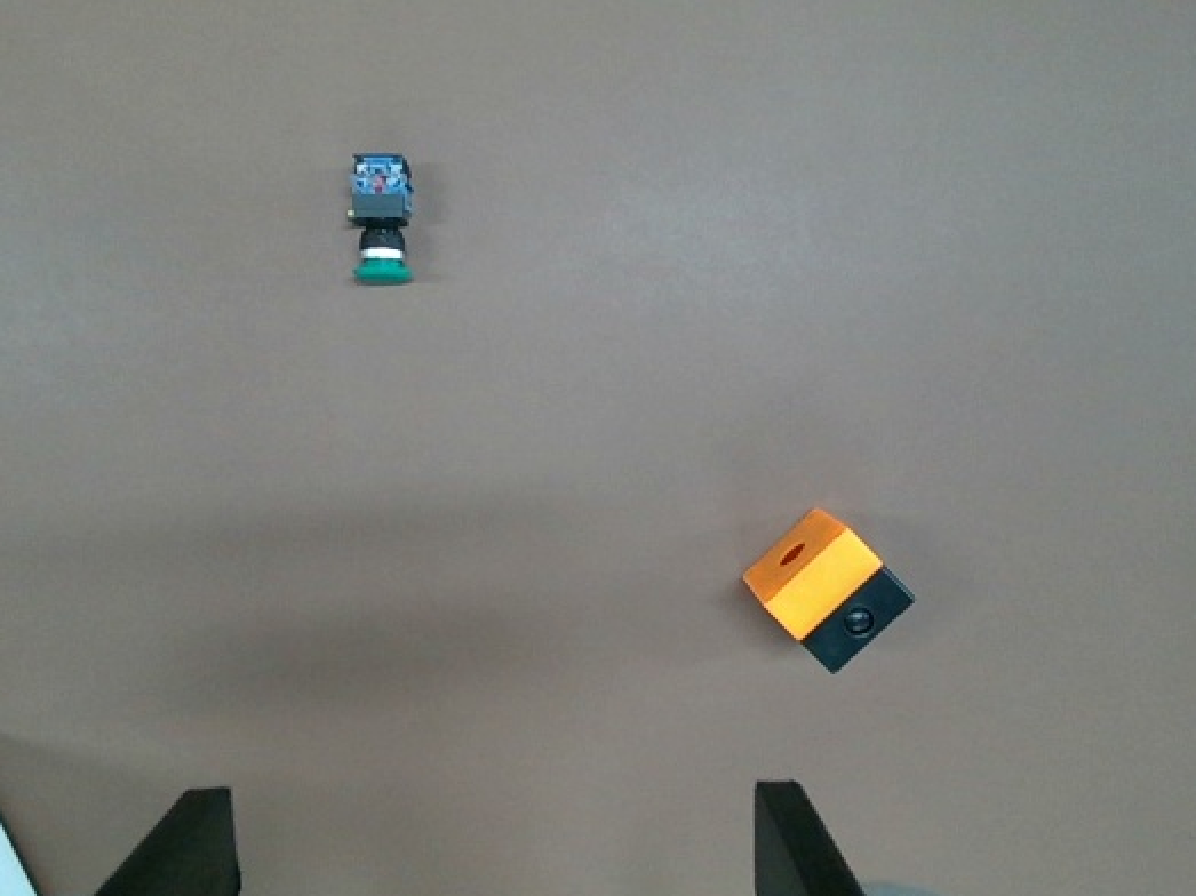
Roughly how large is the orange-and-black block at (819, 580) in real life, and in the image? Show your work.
Real size ≈ 9.0 cm
Opposite edges: (779, 540), (874, 635)
Size in the image = sqrt((874 - 779)^2 + (635 - 540)^2) = 134 px
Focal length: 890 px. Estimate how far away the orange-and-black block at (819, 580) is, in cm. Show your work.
Depth = focal length * real size / size in the image = 890 * 9.0 / 134 = 59.8 cm
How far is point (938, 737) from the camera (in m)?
0.642
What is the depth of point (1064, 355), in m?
0.599
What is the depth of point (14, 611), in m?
0.639
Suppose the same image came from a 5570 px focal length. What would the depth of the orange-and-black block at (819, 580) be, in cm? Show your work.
Depth = focal length * real size / size in the image = 5570 * 9.0 / 134 = 374.1 cm
